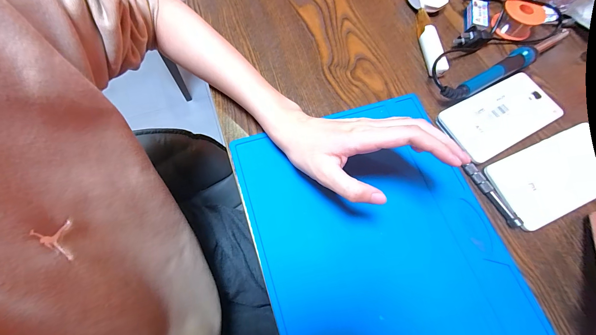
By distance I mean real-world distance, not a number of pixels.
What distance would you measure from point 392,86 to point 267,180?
19.7 cm

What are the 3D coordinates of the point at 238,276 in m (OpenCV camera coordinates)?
(-0.100, 0.181, 0.439)

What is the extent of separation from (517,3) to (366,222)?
37.2cm

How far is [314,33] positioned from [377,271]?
30.4 cm

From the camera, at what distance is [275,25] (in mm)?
357

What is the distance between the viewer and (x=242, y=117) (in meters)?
0.305

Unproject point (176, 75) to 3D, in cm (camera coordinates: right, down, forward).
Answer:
(-52.7, -40.0, 114.9)

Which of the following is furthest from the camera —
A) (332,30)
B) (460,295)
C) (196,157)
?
(196,157)

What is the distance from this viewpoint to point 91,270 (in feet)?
0.713

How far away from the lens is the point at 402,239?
258 mm

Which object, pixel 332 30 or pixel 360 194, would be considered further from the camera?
pixel 332 30

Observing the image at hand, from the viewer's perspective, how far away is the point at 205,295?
362 mm

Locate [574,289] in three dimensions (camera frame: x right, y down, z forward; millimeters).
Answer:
(263, 116, 252)

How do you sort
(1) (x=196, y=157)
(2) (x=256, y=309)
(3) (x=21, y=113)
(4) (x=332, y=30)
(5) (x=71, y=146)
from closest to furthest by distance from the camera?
(3) (x=21, y=113) < (5) (x=71, y=146) < (4) (x=332, y=30) < (2) (x=256, y=309) < (1) (x=196, y=157)

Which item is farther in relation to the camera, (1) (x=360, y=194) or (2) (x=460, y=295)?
(2) (x=460, y=295)

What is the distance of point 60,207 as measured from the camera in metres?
0.205

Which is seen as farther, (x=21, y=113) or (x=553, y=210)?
(x=553, y=210)

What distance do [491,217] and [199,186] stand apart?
0.520 meters

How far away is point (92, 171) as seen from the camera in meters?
0.223

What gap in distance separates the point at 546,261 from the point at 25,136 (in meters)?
0.449

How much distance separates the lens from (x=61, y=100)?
7.47 inches

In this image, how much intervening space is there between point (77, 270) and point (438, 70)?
1.360 feet

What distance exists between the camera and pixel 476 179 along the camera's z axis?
0.282m
